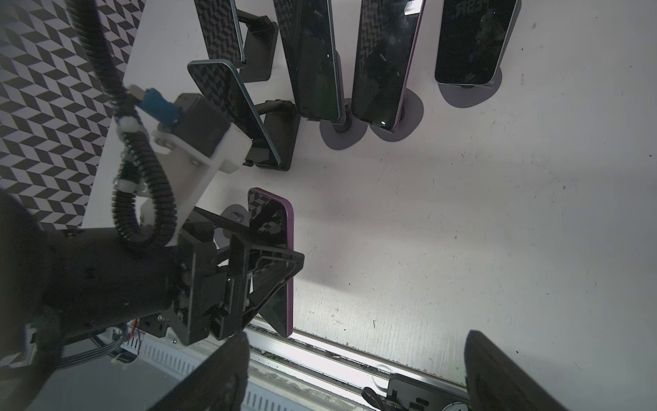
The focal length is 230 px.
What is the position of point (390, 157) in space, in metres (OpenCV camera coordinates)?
(0.062, -0.085, 0.352)

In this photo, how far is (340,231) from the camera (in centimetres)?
35.7

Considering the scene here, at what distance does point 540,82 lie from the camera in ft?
1.007

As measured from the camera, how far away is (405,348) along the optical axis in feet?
1.012

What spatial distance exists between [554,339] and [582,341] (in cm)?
2.7

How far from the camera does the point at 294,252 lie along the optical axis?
0.212 m

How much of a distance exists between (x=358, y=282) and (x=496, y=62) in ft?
1.022

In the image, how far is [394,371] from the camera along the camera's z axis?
0.307 metres

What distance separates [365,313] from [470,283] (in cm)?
14.6

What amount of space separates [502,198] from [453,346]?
19.1cm

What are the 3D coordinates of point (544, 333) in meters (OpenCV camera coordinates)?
(0.226, 0.128, 0.267)

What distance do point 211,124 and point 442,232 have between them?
284mm

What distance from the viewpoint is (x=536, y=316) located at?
0.272 metres

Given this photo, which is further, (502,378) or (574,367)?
(574,367)

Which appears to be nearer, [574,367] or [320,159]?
[574,367]

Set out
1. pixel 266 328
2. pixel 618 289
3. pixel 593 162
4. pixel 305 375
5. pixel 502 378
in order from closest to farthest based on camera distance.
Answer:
pixel 502 378 → pixel 618 289 → pixel 593 162 → pixel 305 375 → pixel 266 328

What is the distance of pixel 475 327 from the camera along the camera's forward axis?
0.289 meters

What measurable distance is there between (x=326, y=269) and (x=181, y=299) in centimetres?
22.2

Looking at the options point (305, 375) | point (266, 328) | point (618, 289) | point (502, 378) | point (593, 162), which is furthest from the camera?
point (266, 328)

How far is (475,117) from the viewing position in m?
0.324

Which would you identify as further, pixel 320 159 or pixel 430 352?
pixel 320 159

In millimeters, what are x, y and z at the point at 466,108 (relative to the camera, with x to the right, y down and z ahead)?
(166, -146, 330)

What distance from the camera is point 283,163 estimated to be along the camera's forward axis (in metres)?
0.396
